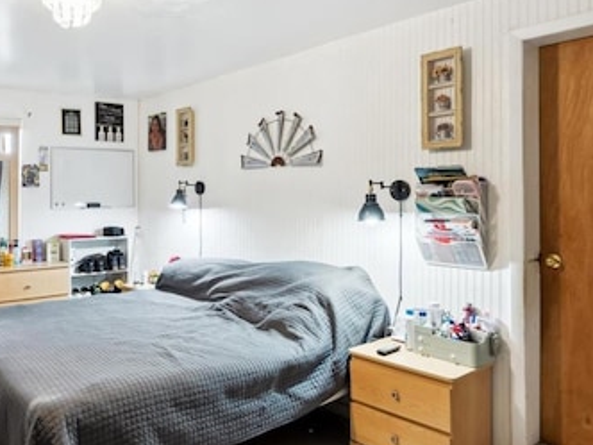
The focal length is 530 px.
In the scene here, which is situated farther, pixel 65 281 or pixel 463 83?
pixel 65 281

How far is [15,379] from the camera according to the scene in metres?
2.07

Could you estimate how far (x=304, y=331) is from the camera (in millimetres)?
2852

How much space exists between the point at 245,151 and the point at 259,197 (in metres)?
0.39

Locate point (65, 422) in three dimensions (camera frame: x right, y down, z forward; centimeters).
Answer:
(-83, 72, 182)

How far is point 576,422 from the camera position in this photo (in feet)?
9.42

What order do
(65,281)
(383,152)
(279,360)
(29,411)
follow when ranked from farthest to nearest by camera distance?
(65,281), (383,152), (279,360), (29,411)

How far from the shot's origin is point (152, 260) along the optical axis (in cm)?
507

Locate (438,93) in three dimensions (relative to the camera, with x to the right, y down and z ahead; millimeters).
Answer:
(716, -681, 2968)

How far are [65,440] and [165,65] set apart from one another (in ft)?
9.21

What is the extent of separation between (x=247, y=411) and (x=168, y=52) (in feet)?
7.71

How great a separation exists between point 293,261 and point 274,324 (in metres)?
0.74

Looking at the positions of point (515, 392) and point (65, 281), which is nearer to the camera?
point (515, 392)

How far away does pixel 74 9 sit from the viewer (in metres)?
1.98

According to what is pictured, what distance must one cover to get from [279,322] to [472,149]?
4.37ft

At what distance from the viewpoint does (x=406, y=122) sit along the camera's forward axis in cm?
316

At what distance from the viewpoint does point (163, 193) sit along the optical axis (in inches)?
193

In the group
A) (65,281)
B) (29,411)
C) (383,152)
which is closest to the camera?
(29,411)

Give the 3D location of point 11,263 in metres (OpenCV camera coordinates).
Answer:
(-2.37, 0.35, 4.12)

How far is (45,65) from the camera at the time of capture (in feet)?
11.8

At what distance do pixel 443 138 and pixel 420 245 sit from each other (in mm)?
582

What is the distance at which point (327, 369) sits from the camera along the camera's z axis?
2.87m

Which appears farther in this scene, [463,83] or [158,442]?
[463,83]
